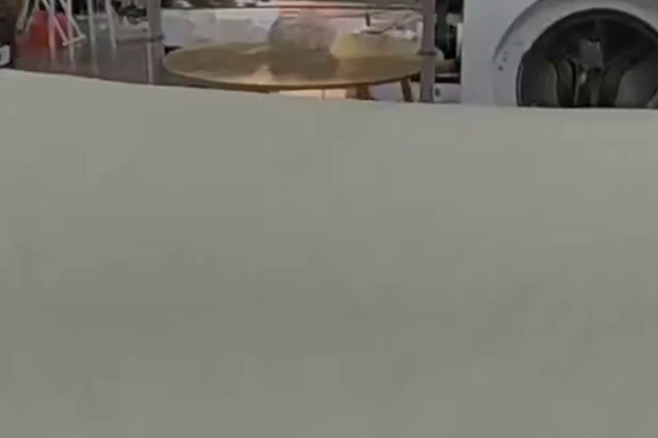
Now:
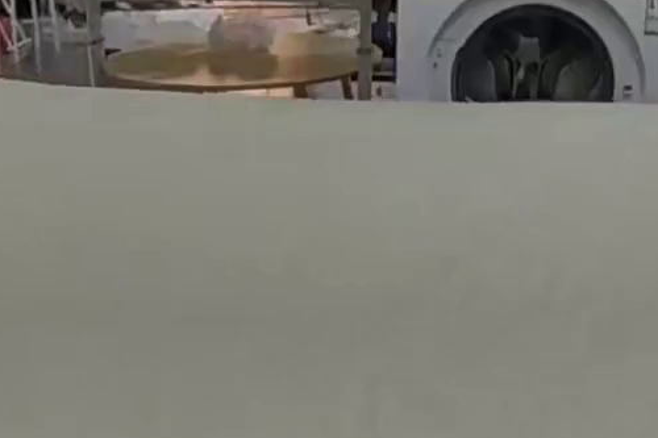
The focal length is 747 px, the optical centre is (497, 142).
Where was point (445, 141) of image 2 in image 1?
[518, 146]
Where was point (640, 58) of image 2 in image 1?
out of view
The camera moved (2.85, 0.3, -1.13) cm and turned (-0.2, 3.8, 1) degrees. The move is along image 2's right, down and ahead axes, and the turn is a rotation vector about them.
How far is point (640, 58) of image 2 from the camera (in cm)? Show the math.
In image 1: out of view, so can't triangulate
Depth by eye ≈ 156.4 cm
